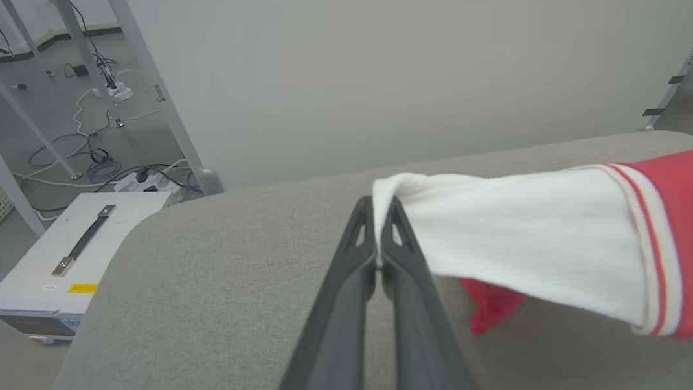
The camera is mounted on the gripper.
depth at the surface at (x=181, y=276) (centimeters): 41
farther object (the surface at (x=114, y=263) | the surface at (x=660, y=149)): surface at (x=660, y=149)
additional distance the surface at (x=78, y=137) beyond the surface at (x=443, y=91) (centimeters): 74
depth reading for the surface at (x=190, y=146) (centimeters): 71
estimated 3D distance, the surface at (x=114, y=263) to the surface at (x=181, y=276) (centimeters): 13
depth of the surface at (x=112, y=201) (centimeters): 82
